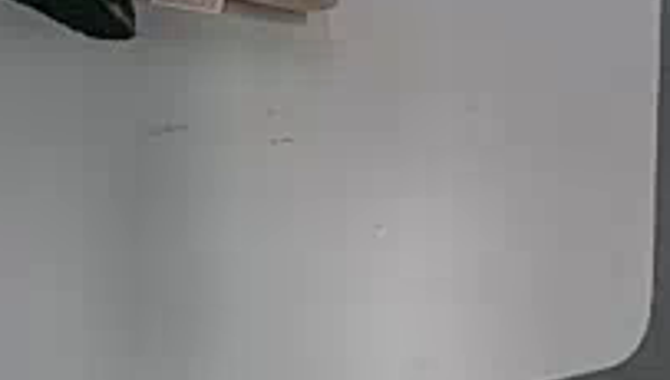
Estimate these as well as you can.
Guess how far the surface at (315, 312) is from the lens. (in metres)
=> 0.330m
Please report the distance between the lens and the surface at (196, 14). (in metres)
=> 0.300m
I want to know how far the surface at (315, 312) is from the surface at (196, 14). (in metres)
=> 0.138m
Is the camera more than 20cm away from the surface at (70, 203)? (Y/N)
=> Y
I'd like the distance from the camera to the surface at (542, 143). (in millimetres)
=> 398mm
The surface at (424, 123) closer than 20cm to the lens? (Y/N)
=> N
